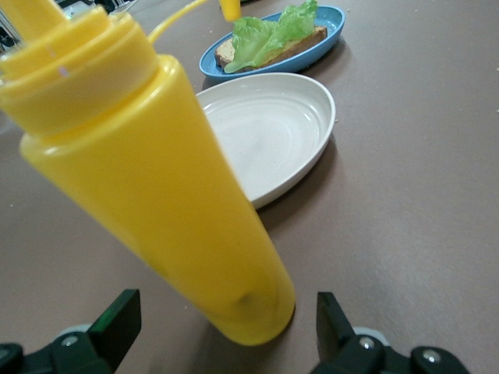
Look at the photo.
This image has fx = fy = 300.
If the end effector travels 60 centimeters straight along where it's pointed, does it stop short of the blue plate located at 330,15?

nope

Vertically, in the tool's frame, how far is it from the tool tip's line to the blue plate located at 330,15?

up 26.6 centimeters

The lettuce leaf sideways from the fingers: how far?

right 2.3 centimeters

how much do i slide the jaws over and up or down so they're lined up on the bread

left 2.4 centimeters and up 21.5 centimeters

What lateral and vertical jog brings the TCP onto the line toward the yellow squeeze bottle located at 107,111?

left 2.3 centimeters and up 8.8 centimeters

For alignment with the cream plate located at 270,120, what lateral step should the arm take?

right 3.1 centimeters

